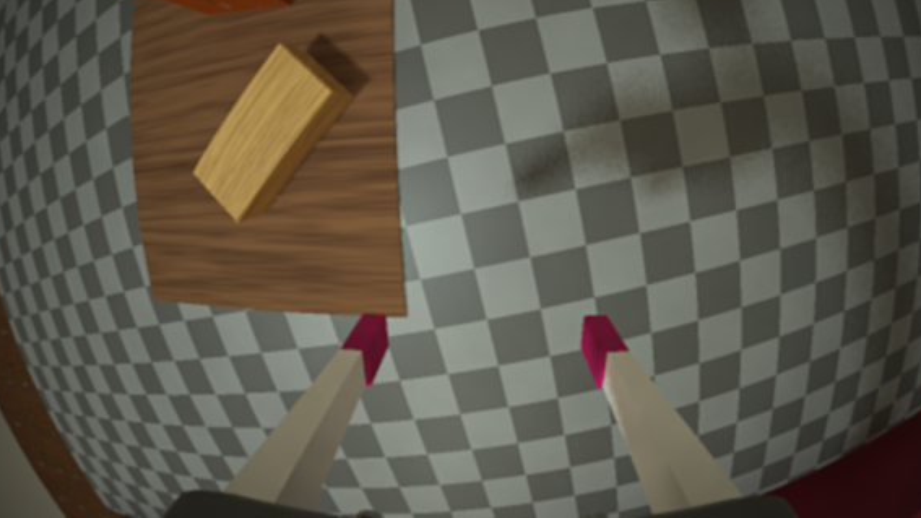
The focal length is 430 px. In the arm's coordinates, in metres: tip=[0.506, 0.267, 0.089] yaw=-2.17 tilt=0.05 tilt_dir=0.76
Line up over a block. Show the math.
Block: at (270, 132)
Going straight down, the gripper lands at: (495, 239)
Offset right in the image ≈ -0.146 m
Offset up in the image ≈ 0.079 m
Image right, in the arm's axes = (cos(yaw), sin(yaw)) = (cos(-2.17), sin(-2.17)) = (-0.564, -0.826)
Image up, in the arm's axes = (-sin(yaw), cos(yaw)) = (0.826, -0.564)
Move = offset right × image right + offset up × image up = -0.146 × (-0.564, -0.826) + 0.079 × (0.826, -0.564) = (0.148, 0.076) m
Goal = tip + move = (0.506, 0.267) + (0.148, 0.076) = (0.654, 0.343) m
Length of the move = √(0.148² + 0.076²) = 0.166 m
Already lined up (within 0.02 m)? 0.166 ≥ 0.02, so no
